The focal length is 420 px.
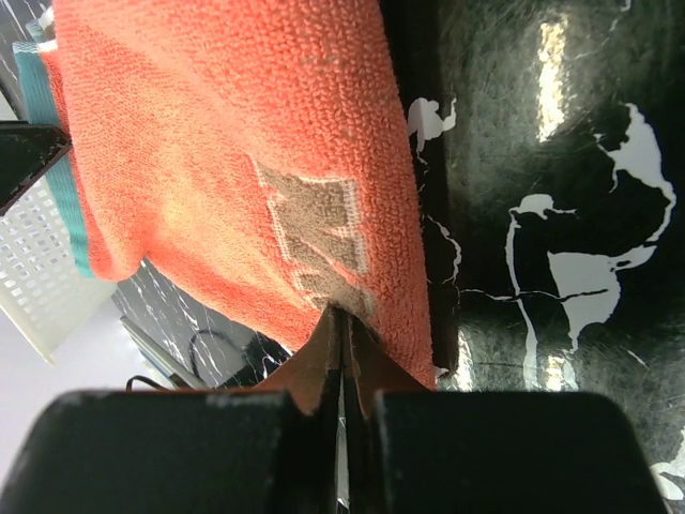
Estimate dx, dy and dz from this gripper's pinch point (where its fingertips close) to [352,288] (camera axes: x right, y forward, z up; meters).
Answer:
(0.003, -0.035, 0.012)

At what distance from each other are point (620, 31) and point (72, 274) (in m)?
0.524

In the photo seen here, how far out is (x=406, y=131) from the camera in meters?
0.093

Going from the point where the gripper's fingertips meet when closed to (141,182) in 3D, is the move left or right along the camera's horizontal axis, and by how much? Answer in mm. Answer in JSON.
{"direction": "left", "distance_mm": 81}

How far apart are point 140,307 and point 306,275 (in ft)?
1.475

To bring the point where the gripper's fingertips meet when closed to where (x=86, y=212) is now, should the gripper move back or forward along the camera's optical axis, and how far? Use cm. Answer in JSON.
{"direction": "forward", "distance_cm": 7.9}

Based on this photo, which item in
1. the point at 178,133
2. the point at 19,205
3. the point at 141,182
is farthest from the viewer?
the point at 19,205

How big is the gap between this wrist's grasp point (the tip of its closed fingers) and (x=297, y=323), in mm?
19

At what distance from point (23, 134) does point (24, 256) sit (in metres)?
0.287

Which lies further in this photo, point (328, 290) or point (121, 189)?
point (121, 189)

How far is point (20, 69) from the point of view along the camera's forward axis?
205 millimetres

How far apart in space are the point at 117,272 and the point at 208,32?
18.3 centimetres

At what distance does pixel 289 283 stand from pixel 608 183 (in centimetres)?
9.7

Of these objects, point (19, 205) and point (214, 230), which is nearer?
point (214, 230)

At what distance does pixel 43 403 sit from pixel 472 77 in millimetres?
840

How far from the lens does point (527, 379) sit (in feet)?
0.364

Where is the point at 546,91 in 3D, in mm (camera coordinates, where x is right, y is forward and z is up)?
(34, 72, 29)

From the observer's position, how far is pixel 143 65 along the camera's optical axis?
0.411ft

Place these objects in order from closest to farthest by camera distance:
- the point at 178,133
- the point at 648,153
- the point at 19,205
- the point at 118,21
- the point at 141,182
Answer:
the point at 648,153 → the point at 118,21 → the point at 178,133 → the point at 141,182 → the point at 19,205

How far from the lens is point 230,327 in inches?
10.96

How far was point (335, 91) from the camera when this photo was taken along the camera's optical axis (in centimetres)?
8.4

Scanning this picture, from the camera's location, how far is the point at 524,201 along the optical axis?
85mm

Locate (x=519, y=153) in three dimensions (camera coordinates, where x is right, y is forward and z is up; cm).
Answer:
(3.3, 8.1, 2.1)

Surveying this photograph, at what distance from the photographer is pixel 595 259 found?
3.19 inches

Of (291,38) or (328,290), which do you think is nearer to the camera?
(291,38)

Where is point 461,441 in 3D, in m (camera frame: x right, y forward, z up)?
(0.009, 0.032, -0.014)

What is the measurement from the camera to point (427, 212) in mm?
105
